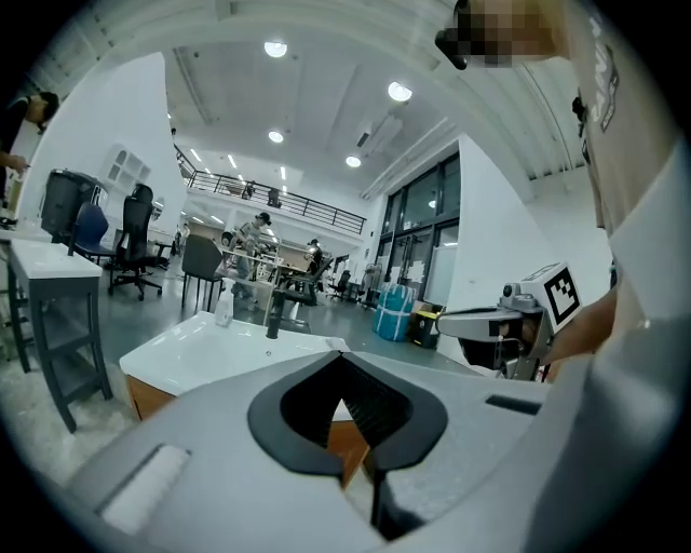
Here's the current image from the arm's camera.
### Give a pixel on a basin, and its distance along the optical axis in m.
(205, 351), 0.33 m

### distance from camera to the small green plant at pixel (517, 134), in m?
I don't see the small green plant anywhere in the frame.

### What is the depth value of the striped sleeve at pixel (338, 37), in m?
This image doesn't seem to have a striped sleeve in it.

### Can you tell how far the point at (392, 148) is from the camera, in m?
It's roughly 4.68 m from the lens.

